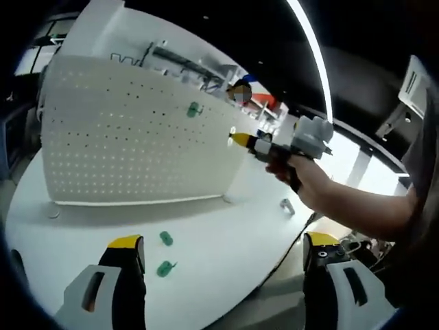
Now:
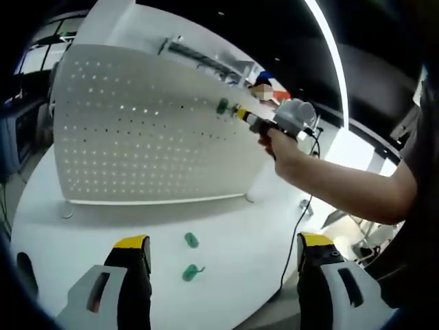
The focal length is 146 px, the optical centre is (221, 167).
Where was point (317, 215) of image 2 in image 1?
[299, 214]
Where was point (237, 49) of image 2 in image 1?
[222, 53]
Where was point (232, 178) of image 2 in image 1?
[208, 179]
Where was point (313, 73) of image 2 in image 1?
[296, 75]
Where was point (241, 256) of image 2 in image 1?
[218, 254]
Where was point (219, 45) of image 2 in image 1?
[204, 49]
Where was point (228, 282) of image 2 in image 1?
[204, 279]
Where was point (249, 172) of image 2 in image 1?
[225, 173]
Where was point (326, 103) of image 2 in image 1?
[310, 105]
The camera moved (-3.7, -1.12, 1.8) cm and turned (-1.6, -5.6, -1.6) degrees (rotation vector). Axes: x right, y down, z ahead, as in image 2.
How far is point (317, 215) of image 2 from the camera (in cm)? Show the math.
Same point in image 1: (299, 214)
Lens distortion: too large to triangulate
Estimated depth ≈ 76.1 cm
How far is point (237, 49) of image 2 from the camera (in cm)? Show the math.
Same point in image 1: (222, 53)
Lens distortion: too large to triangulate
Estimated depth ≈ 245.4 cm
